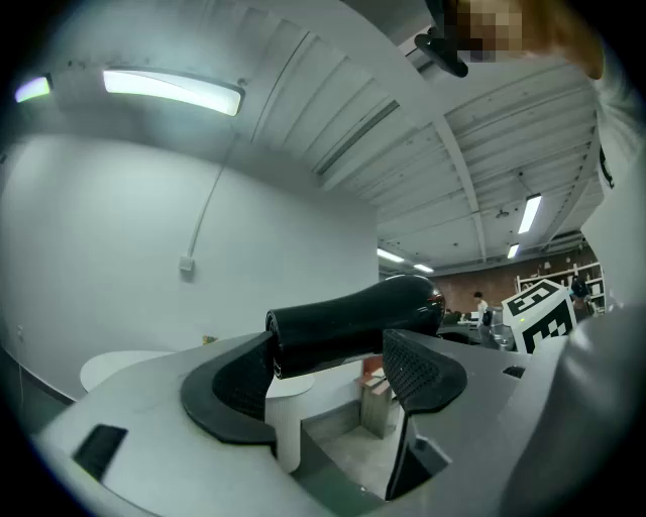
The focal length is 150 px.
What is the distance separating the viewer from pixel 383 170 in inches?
59.06

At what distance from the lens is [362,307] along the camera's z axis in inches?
4.01

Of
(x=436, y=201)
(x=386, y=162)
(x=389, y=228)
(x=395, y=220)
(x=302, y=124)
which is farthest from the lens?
(x=389, y=228)

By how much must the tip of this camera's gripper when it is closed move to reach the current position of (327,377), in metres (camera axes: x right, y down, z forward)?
(0.000, 1.063, 1.113)

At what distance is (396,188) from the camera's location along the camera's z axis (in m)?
1.735

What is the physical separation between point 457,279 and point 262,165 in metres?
6.362

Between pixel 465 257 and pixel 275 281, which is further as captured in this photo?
pixel 465 257

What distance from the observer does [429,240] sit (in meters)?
2.970

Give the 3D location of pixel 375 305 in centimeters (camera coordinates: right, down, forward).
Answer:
(3.5, 3.3, 10.3)

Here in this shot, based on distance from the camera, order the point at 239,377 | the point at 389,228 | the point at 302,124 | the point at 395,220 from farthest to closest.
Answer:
the point at 389,228 → the point at 395,220 → the point at 302,124 → the point at 239,377

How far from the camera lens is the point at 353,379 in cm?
137.9

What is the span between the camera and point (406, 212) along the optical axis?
7.165 feet

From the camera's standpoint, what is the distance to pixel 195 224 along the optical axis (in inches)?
33.75

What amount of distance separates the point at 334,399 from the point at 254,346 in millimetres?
1787

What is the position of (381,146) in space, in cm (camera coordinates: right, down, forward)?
(43.3, -89.1, 102.4)

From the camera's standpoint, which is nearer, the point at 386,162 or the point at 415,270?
the point at 386,162

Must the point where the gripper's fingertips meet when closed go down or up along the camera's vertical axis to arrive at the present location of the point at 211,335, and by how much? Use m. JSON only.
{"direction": "down", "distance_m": 0.459}

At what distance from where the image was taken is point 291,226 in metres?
1.309

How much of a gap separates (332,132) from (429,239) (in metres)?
2.894

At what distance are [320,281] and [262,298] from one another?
0.537 meters

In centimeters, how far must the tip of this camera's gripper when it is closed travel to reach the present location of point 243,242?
114.0

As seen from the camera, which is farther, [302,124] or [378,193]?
[378,193]

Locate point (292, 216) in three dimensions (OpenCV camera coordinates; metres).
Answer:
(-0.311, -0.378, 1.333)

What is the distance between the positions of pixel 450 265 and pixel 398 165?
4.759 metres

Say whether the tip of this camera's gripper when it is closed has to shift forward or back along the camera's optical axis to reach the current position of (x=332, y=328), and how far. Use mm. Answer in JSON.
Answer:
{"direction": "back", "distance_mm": 18}

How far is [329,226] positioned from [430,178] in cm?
133.4

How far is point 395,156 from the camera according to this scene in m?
1.297
